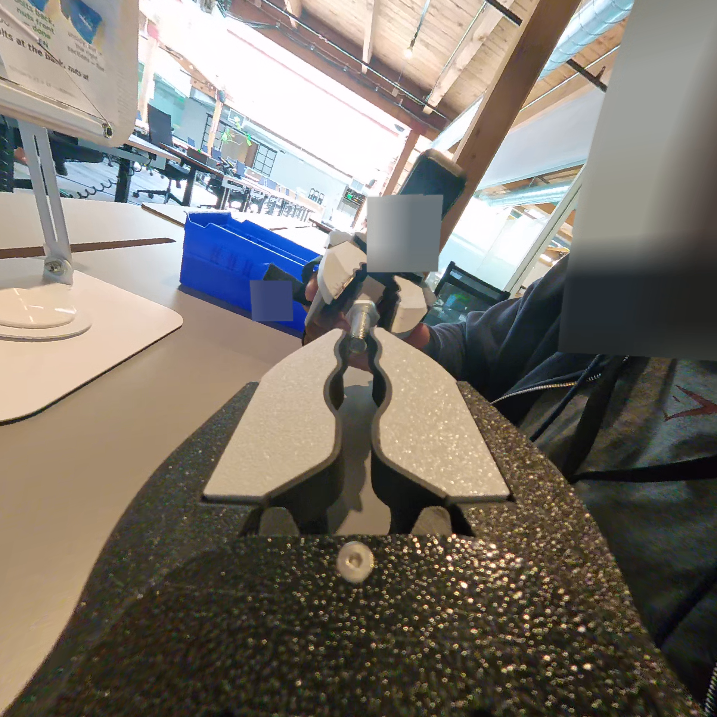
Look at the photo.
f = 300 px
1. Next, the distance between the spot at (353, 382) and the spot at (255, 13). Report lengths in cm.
That's roughly 715.7 cm.
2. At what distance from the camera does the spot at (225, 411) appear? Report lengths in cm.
About 8.3 cm.
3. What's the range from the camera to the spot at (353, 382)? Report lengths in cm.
Roughly 42.6 cm.
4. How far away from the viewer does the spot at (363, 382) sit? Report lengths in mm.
Around 441 mm.
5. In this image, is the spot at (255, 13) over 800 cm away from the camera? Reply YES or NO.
NO
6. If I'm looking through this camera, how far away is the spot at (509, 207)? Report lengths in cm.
451.9 cm.
